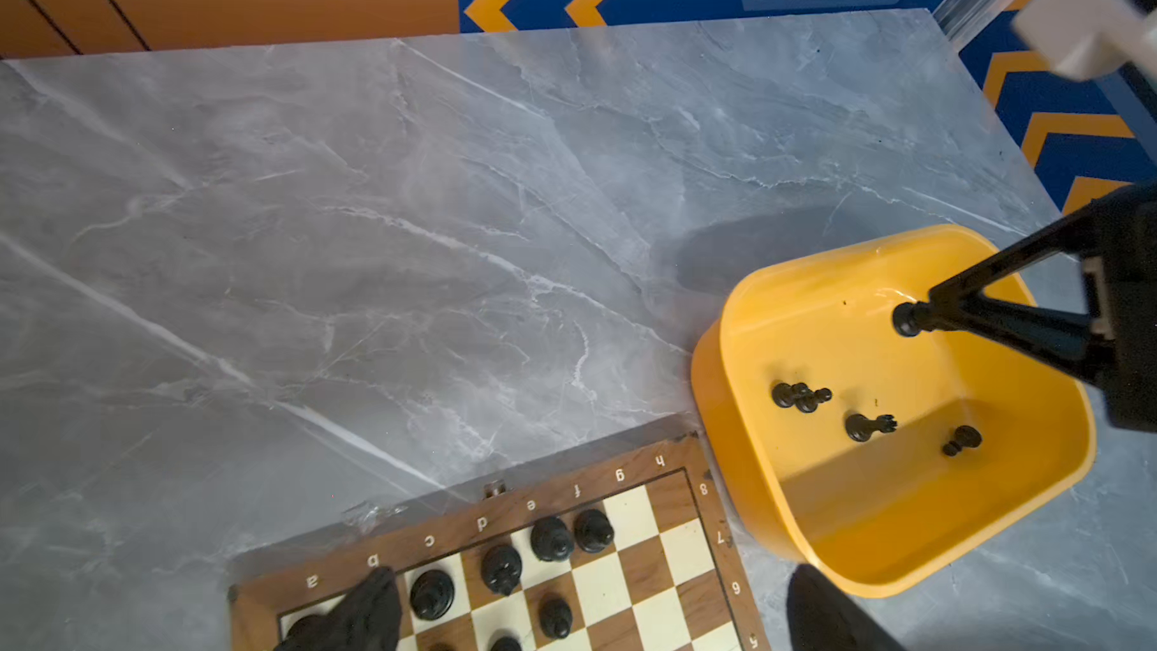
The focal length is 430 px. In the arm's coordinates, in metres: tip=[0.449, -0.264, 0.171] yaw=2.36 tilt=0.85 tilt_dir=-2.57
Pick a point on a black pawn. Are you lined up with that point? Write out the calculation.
Black pawn: pixel (549, 535)
Spot straight below the gripper: (528, 553)
Offset right in the picture ≈ 0.009 m
Offset up in the picture ≈ 0.008 m
Picture right, in the arm's axes = (cos(yaw), sin(yaw)) = (cos(2.36), sin(2.36)) = (-0.710, 0.704)
Picture up, in the arm's axes = (-sin(yaw), cos(yaw)) = (-0.704, -0.710)
Move = offset right * picture right + offset up * picture up = 0.009 * (-0.710, 0.704) + 0.008 * (-0.704, -0.710) = (-0.012, 0.001) m
Goal = tip + move = (0.449, -0.264) + (-0.012, 0.001) = (0.437, -0.263) m
Length of the move = sqrt((-0.012)^2 + 0.001^2) = 0.012 m
Lined up (within 0.02 m)? 0.012 < 0.02, so yes
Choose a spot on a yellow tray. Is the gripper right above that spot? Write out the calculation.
Yellow tray: pixel (881, 508)
Spot straight below the gripper: (528, 553)
Offset right in the picture ≈ 0.232 m
Offset up in the picture ≈ 0.019 m
Picture right, in the arm's axes = (cos(yaw), sin(yaw)) = (cos(2.36), sin(2.36)) = (-0.710, 0.704)
Picture up, in the arm's axes = (-sin(yaw), cos(yaw)) = (-0.704, -0.710)
Move = offset right * picture right + offset up * picture up = 0.232 * (-0.710, 0.704) + 0.019 * (-0.704, -0.710) = (-0.178, 0.150) m
Goal = tip + move = (0.449, -0.264) + (-0.178, 0.150) = (0.271, -0.114) m
Length of the move = sqrt((-0.178)^2 + 0.150^2) = 0.233 m
Lined up (within 0.02 m)? 0.233 >= 0.02, so no
